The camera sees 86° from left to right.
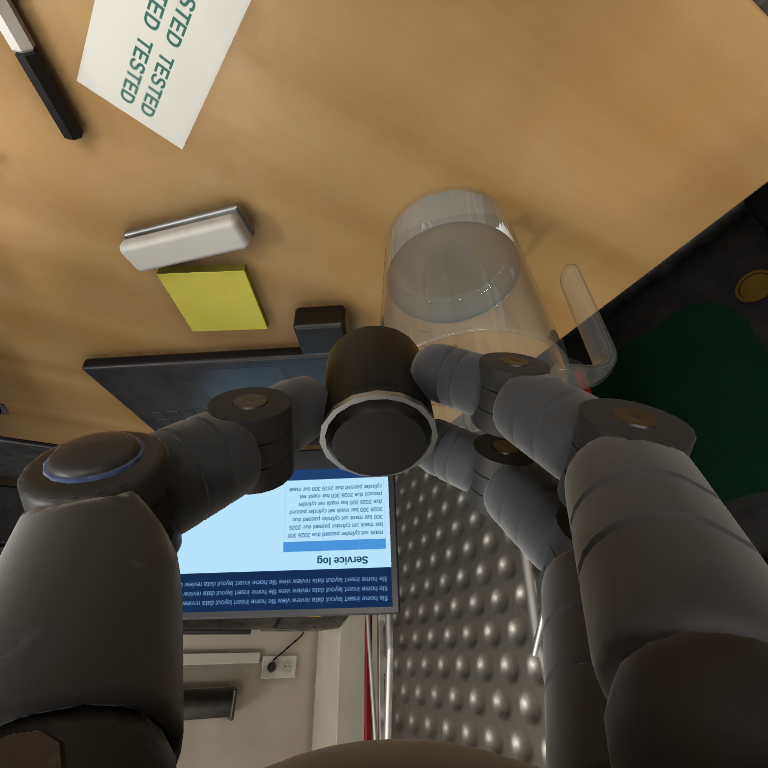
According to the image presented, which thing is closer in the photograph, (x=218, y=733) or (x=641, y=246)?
(x=641, y=246)

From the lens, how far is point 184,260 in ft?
1.060

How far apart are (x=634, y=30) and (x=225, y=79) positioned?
23.1 cm

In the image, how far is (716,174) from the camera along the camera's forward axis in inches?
11.69

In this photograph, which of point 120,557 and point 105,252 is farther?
point 105,252

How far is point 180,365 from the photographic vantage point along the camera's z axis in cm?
45.1

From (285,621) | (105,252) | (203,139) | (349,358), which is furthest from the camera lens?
(285,621)

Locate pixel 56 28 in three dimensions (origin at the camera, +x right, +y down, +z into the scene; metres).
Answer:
(-0.175, -0.190, 0.221)

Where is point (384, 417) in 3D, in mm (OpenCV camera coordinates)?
(0, 11, 131)

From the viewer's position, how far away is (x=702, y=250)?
111.6 cm

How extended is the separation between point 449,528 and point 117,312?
3.221 ft

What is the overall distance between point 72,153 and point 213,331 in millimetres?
185

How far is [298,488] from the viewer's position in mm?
607

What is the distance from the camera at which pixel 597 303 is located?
0.405 m

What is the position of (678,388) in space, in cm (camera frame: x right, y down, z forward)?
(77.4, 1.2, 108.7)

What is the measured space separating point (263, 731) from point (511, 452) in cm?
212.7

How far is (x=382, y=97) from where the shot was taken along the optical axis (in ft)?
0.826

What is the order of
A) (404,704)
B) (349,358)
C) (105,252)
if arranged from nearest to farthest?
(349,358) → (105,252) → (404,704)

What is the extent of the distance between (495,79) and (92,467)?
0.284m

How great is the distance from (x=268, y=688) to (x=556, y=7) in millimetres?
2205

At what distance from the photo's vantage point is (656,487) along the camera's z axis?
6.6 centimetres

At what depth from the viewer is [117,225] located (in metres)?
0.322

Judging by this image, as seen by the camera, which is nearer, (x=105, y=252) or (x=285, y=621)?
(x=105, y=252)
